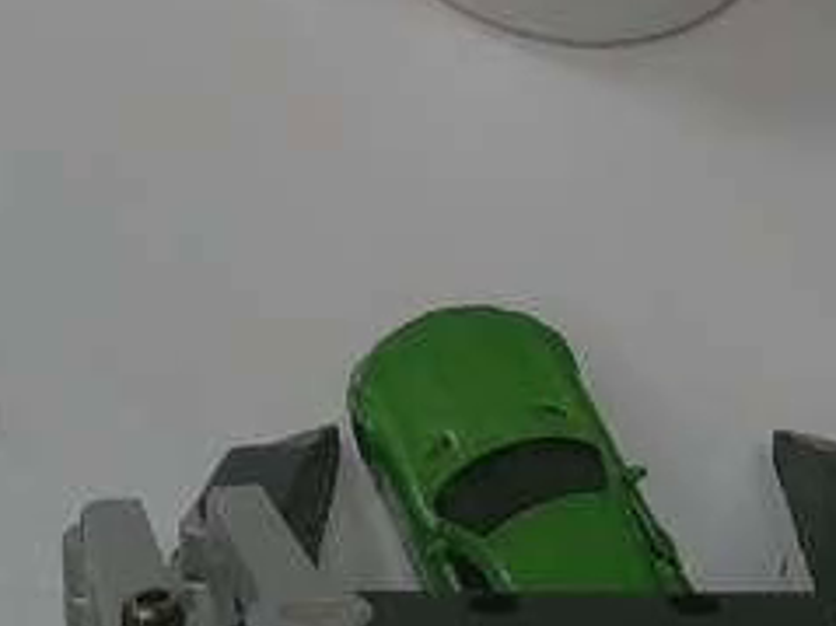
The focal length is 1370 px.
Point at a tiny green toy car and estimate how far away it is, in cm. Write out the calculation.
Position in the image: (484, 438)
Edge pixels: (403, 524), (602, 430)
Apparent size = √((602 - 403)² + (524 - 430)²) = 220 px
Real size ≈ 3.4 cm
Depth = focal length × real size / apparent size = 1370 × 3.4 / 220 = 21.2 cm
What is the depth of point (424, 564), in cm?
20.7
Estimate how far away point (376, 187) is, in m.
0.263
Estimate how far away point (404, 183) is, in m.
0.264
